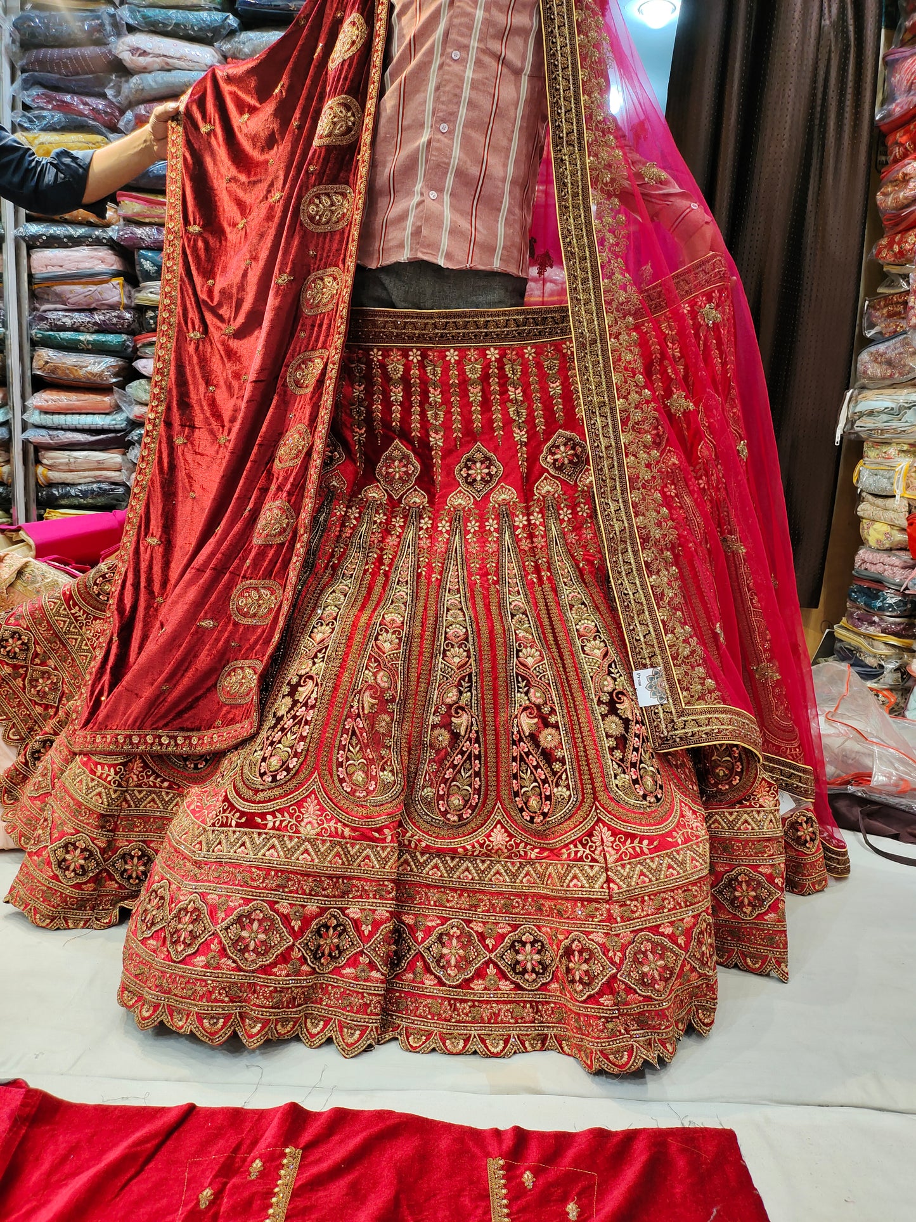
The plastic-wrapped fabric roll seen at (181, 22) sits three hundred thirty-four centimetres from the camera.
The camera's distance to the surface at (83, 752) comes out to one hundred ninety-three centimetres.
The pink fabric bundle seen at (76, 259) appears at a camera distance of three hundred forty-seven centimetres.
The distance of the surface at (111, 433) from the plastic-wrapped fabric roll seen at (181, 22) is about one hundred twenty-eight centimetres.
